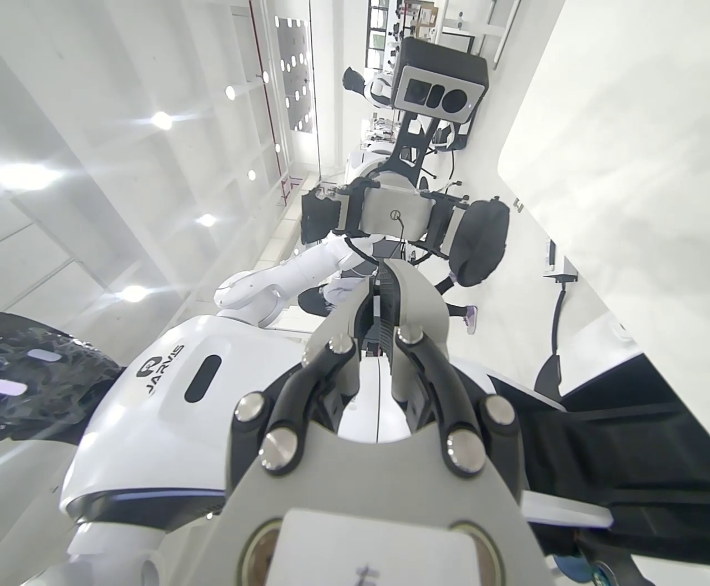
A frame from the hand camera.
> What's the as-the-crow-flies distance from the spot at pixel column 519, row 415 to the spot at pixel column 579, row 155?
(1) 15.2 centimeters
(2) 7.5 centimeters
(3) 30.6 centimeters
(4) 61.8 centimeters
4
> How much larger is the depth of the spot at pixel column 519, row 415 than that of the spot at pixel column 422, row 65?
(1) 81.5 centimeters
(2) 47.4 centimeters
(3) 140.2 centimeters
2
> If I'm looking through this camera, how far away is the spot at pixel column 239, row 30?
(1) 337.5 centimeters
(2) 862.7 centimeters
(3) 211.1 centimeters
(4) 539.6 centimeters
4
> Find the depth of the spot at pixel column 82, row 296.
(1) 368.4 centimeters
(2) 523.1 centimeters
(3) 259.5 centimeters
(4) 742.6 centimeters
1
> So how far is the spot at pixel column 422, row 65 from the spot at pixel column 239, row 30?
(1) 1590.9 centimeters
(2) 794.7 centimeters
2
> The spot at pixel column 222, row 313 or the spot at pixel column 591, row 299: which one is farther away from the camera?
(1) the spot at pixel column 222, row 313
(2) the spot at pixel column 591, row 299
2
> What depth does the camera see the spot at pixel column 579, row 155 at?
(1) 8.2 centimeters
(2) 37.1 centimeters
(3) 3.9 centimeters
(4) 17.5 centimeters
2
